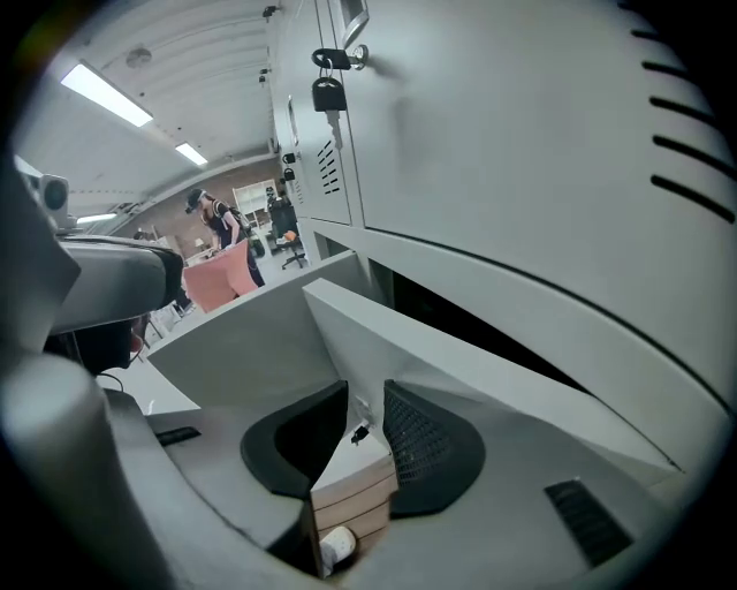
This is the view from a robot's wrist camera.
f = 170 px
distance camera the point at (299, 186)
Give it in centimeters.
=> Around 37.3 cm.
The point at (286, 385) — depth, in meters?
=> Around 0.185 m.
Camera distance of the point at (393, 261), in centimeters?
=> Around 13.9 cm.
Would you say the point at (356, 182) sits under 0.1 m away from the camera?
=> No.
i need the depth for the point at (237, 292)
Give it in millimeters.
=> Around 1374 mm.
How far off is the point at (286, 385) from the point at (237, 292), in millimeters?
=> Around 1624 mm.
